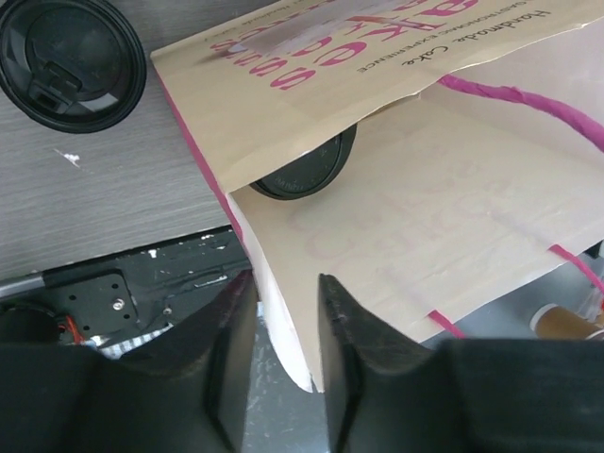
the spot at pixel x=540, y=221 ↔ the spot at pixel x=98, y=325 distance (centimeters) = 41
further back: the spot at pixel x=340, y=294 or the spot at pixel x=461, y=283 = spot at pixel x=461, y=283
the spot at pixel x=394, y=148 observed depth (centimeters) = 33
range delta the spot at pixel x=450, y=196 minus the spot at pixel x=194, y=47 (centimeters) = -4
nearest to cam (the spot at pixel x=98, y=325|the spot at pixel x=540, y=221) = spot at pixel x=540, y=221
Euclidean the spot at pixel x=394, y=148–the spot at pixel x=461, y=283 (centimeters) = 15
